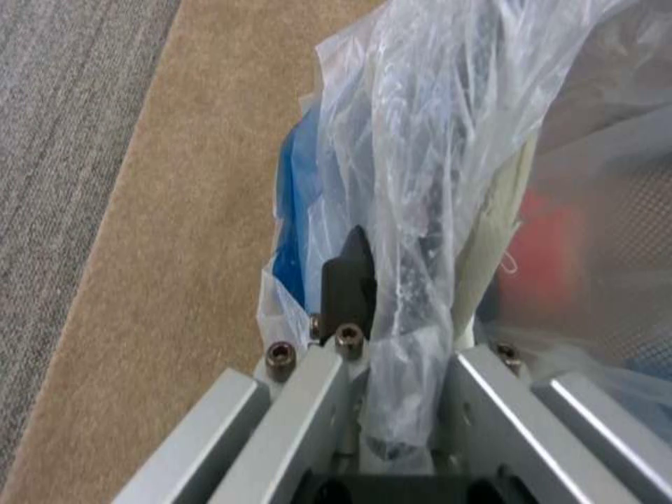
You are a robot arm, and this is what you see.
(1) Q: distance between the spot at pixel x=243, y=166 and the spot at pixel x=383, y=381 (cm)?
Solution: 39.5 cm
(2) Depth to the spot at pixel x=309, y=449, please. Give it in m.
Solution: 0.072 m
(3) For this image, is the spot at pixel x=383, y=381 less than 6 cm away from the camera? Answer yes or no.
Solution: no
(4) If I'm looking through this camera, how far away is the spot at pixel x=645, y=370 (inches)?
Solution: 7.7 in
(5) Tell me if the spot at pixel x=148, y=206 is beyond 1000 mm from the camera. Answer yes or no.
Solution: no
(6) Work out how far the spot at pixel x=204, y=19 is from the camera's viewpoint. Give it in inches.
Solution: 20.7 in
